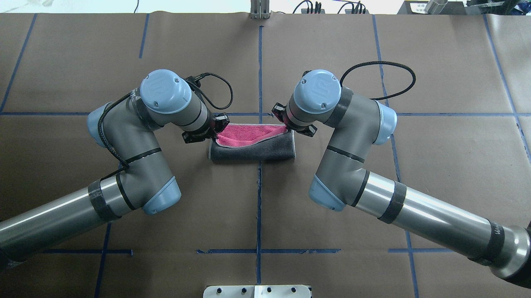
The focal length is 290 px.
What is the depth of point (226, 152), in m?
0.819
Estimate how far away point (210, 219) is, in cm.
78.7
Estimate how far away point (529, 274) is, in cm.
45.3
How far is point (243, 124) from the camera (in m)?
0.885
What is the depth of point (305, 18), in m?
1.030
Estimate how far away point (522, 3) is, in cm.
115.2
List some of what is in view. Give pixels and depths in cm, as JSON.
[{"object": "black tray", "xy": [413, 6], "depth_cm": 110.2}, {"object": "aluminium frame post", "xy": [259, 9], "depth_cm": 99.2}]
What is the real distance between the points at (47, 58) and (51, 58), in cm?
1.6
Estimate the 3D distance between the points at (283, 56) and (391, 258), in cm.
69.6
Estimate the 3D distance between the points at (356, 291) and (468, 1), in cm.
120.0
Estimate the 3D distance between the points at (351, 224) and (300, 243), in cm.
15.0
